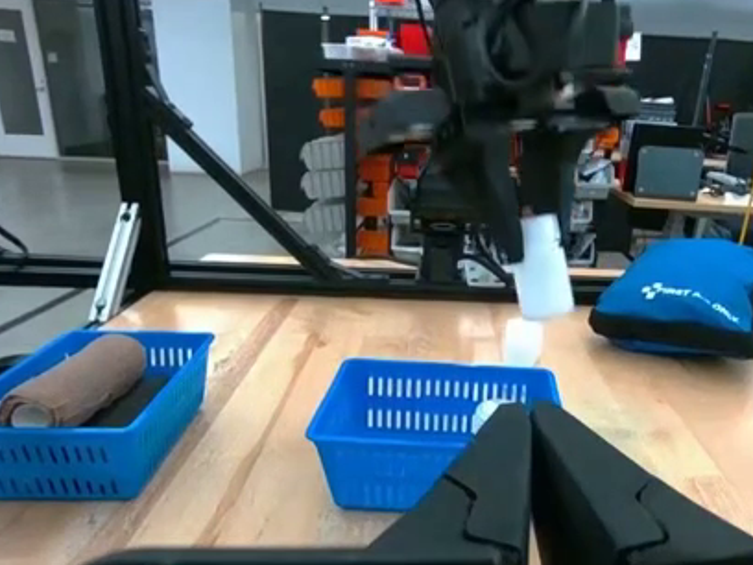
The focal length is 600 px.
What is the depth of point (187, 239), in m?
3.238
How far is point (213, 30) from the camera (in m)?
3.912
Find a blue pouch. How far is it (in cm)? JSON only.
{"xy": [681, 303], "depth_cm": 58.0}
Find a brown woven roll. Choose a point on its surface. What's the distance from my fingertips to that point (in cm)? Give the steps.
Where the fingertips would meet: at (522, 426), depth ~ 10.9 cm
Brown woven roll: at (59, 399), depth ~ 34.0 cm
Forward = object depth - fingertip depth = 34.0 - 10.9 = 23.1 cm
Right of the fingertips ~ -24.1 cm
Down from the fingertips ~ 2.5 cm
Straight-line distance = sqrt(forward**2 + right**2 + down**2) = sqrt(23.1**2 + (-24.1)**2 + 2.5**2) = 33.5 cm
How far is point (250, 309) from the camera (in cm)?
69.0
